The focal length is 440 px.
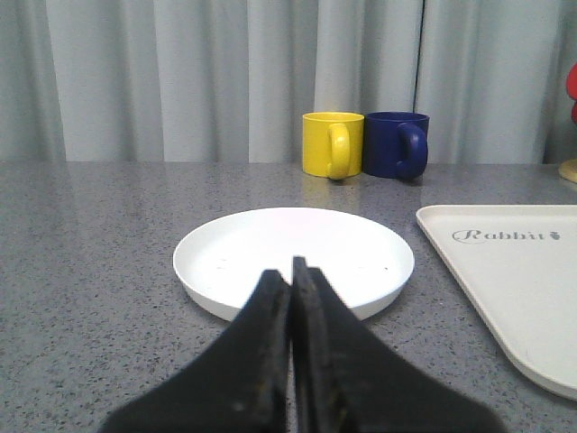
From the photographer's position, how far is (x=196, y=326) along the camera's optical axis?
0.937 ft

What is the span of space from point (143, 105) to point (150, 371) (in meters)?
0.56

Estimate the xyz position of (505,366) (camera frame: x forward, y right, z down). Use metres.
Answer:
(0.249, 0.120, 0.095)

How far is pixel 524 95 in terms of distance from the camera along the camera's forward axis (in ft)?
2.16

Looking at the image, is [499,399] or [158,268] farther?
[158,268]

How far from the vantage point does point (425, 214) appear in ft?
1.49

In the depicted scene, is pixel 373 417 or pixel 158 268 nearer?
pixel 373 417

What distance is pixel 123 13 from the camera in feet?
2.23

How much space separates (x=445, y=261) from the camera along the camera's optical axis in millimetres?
349

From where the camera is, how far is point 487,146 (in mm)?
692

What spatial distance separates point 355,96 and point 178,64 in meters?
0.27

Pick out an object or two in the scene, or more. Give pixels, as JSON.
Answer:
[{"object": "round white plate", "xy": [293, 252]}]

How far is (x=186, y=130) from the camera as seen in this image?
27.56 inches

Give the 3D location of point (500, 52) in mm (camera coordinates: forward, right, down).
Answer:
(646, 306, -208)

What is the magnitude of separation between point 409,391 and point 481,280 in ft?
0.99

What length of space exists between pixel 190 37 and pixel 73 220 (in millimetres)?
331

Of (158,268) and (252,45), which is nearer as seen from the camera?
(158,268)

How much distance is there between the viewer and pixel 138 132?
743 millimetres
